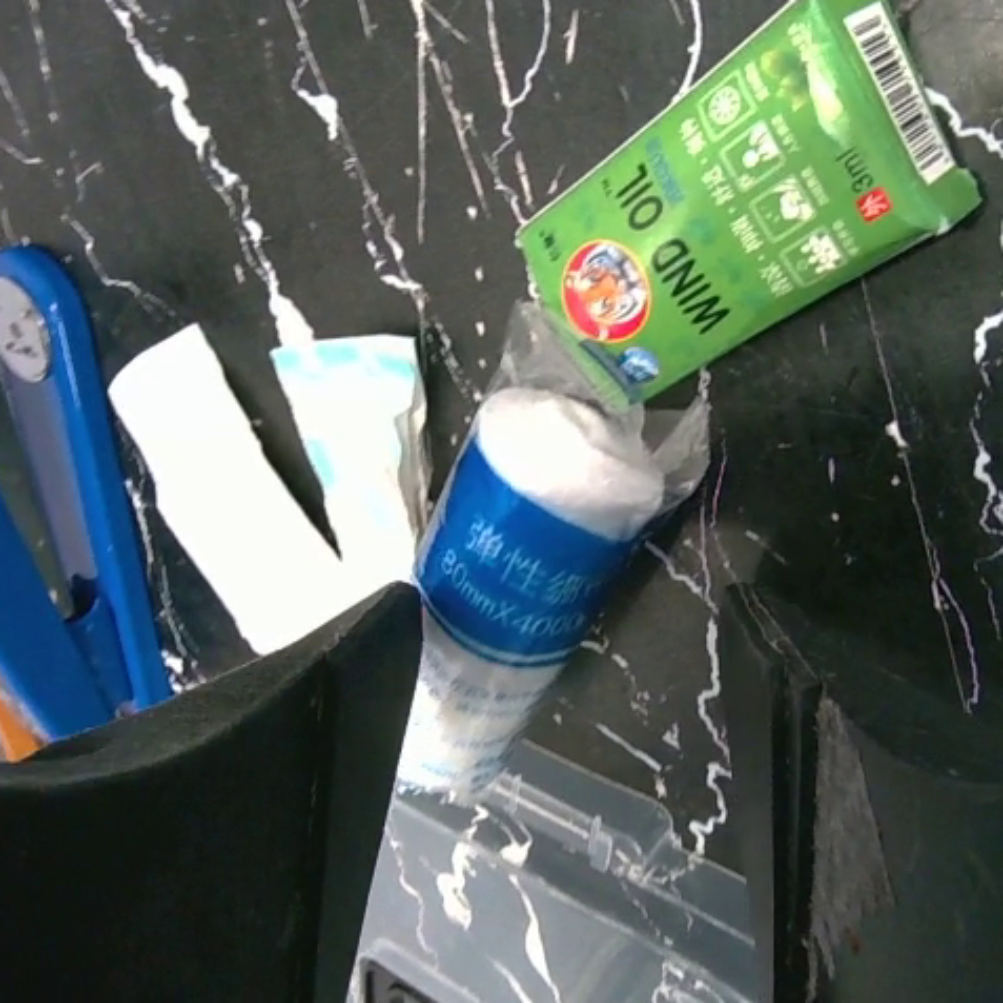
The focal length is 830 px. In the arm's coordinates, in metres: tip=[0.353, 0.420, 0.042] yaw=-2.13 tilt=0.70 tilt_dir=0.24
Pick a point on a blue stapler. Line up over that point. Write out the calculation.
Blue stapler: pixel (87, 667)
Going straight down, the gripper lands at: (568, 599)
Gap right in the image ≈ -0.175 m
Gap up in the image ≈ -0.075 m
Image right, in the arm's axes = (cos(yaw), sin(yaw)) = (cos(-2.13), sin(-2.13)) = (-0.531, -0.848)
Image up, in the arm's axes = (-sin(yaw), cos(yaw)) = (0.848, -0.531)
Move = gap right × image right + gap up × image up = -0.175 × (-0.531, -0.848) + (-0.075) × (0.848, -0.531) = (0.029, 0.188) m
Goal = tip + move = (0.353, 0.420) + (0.029, 0.188) = (0.382, 0.608) m
Length of the move = √(0.029² + 0.188²) = 0.190 m
Already lined up (within 0.02 m)? 0.190 ≥ 0.02, so no
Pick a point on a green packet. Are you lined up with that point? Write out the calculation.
Green packet: pixel (802, 167)
Going straight down, the gripper lands at: (568, 599)
Gap right in the image ≈ 0.036 m
Gap up in the image ≈ 0.073 m
Image right, in the arm's axes = (cos(yaw), sin(yaw)) = (cos(-2.13), sin(-2.13)) = (-0.531, -0.848)
Image up, in the arm's axes = (-sin(yaw), cos(yaw)) = (0.848, -0.531)
Move = gap right × image right + gap up × image up = 0.036 × (-0.531, -0.848) + 0.073 × (0.848, -0.531) = (0.043, -0.069) m
Goal = tip + move = (0.353, 0.420) + (0.043, -0.069) = (0.396, 0.351) m
Length of the move = √(0.043² + (-0.069)²) = 0.081 m
Lined up (within 0.02 m)? 0.081 ≥ 0.02, so no
